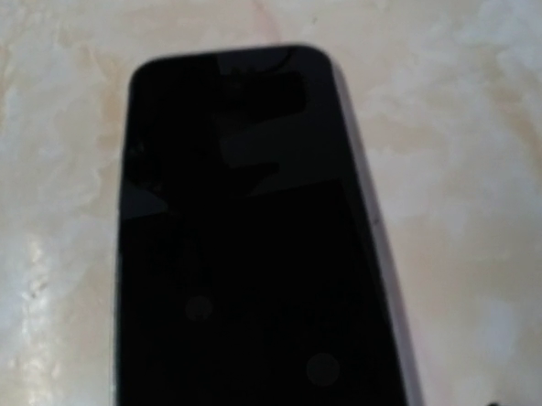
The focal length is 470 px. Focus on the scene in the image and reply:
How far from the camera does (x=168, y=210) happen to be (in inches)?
5.26

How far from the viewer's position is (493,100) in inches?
6.12

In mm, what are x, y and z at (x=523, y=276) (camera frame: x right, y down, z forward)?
(73, 21, 124)

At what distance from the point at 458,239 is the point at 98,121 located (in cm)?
12.6

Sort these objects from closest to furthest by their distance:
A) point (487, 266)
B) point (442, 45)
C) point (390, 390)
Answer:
point (390, 390)
point (487, 266)
point (442, 45)

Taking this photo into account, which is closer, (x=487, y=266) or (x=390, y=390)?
(x=390, y=390)

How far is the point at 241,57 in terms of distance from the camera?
16.2 centimetres

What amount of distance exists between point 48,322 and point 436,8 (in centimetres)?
18.5

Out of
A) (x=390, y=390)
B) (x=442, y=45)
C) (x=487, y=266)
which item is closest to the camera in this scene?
(x=390, y=390)

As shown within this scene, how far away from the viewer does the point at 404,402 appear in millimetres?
105

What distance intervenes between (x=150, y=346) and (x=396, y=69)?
125 mm

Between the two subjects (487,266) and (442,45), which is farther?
(442,45)

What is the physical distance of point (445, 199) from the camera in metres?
0.137

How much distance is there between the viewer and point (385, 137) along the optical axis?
149 mm

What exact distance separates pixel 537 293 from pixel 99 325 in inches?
4.89

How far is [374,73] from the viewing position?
0.163 m

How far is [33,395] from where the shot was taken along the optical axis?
114mm

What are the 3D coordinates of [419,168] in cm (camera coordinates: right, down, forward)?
(4.7, -1.1, 14.3)

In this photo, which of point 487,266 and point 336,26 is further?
point 336,26

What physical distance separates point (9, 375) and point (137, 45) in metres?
0.128

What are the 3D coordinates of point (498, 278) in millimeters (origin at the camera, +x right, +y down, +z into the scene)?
(65, 22, 125)

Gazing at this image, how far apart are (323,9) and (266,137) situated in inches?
2.86

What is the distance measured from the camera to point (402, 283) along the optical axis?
0.412 ft
